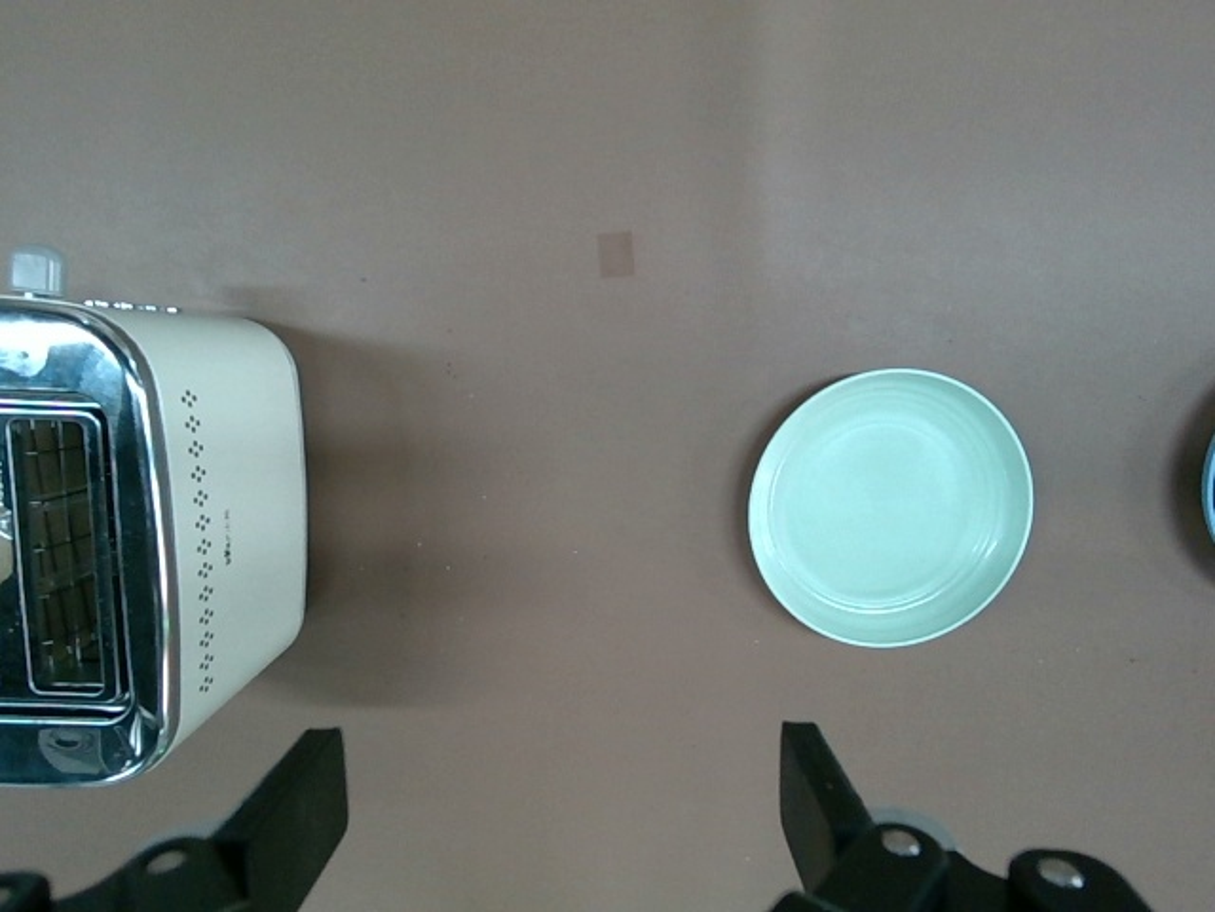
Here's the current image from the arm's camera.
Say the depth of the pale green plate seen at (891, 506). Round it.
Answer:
53cm from the camera.
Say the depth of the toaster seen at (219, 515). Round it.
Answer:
40cm.
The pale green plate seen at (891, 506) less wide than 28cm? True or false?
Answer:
true
